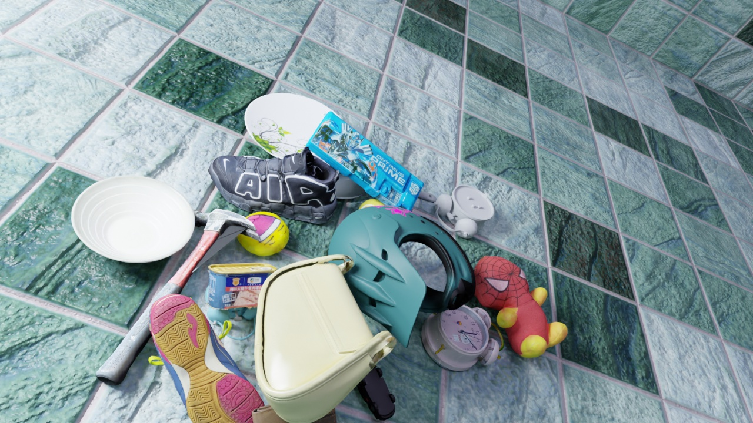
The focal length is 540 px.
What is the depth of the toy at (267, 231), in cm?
96.6
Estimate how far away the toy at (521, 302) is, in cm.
105.8
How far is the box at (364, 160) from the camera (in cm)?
109.1
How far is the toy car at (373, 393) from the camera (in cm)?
85.0
